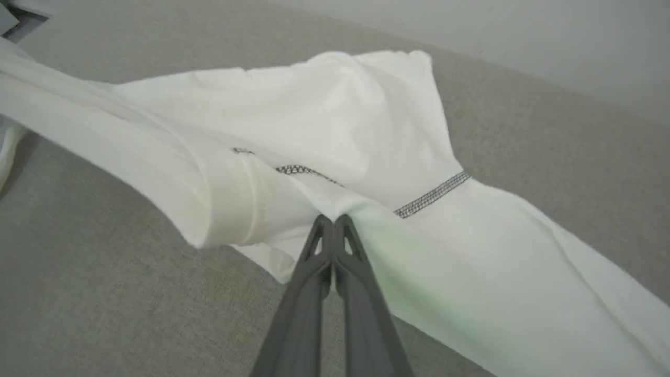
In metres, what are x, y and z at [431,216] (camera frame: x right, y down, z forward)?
(0.076, 0.022, 0.201)

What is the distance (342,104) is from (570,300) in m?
0.234

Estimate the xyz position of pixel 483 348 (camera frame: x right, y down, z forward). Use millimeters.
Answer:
(96, 103, 162)

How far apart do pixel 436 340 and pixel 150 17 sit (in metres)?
0.497

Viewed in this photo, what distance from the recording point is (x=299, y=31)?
0.323m

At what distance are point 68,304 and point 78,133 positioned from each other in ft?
0.434

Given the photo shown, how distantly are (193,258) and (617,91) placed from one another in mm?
576

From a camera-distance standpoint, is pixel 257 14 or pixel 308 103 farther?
pixel 257 14

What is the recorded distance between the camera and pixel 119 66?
0.942ft

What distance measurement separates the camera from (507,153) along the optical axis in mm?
230

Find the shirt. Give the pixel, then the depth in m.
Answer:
[324,120], 0.233 m

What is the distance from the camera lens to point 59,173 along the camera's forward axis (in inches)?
8.73

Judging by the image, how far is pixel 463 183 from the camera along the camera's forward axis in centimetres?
21.5

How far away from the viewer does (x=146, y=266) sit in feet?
0.610

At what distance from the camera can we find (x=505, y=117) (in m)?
0.256

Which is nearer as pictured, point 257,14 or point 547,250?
point 547,250

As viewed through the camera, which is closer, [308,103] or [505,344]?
[505,344]

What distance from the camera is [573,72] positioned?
361mm
